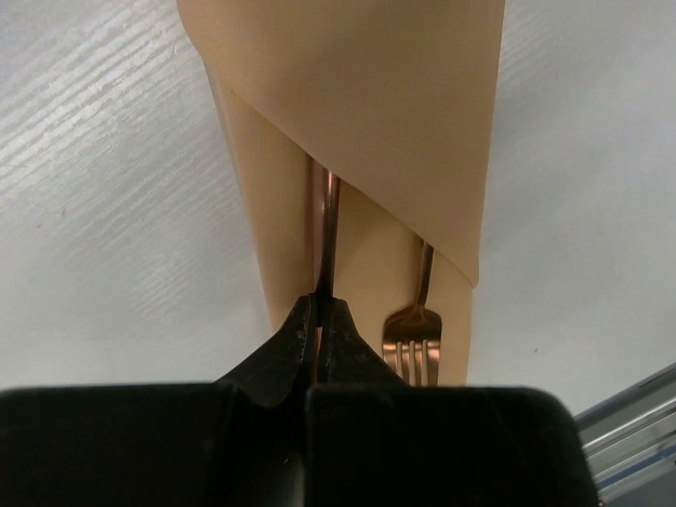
[request] Tell me the distance from the camera to point (599, 161).
[reply] 6.8 inches.
[request] Please report the distance between the lens and point (609, 354).
[reply] 9.5 inches.
[request] Are the camera and point (535, 137) less than 15 inches apart?
[reply] Yes.
[request] Between point (212, 428) and point (604, 416), which is further from where the shot was taken?
[reply] Point (604, 416).
